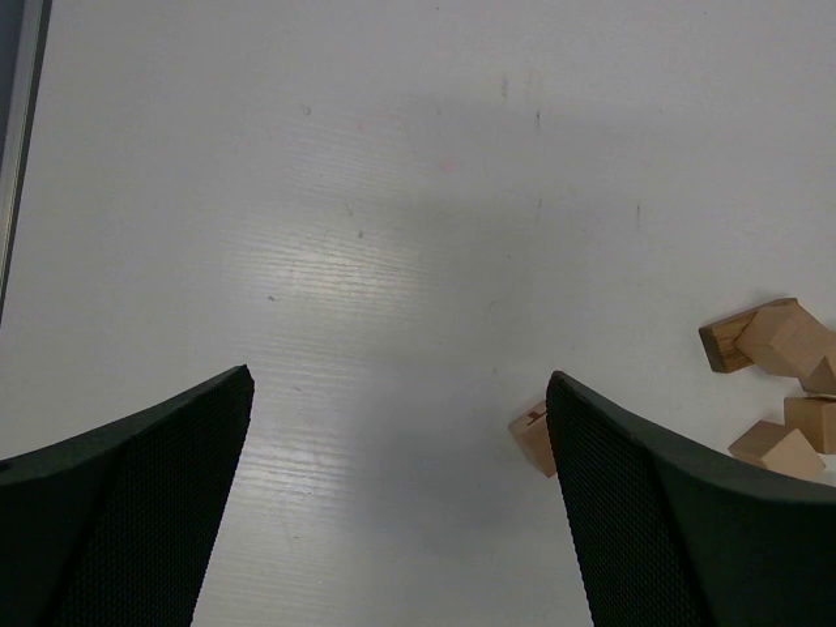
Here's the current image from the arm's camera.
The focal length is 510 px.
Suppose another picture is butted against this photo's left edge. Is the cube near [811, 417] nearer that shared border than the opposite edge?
No.

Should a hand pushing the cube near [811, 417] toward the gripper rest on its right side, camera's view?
Yes.

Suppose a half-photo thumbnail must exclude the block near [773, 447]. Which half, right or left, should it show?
Left.

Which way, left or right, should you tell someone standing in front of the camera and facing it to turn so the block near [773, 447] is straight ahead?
Left.

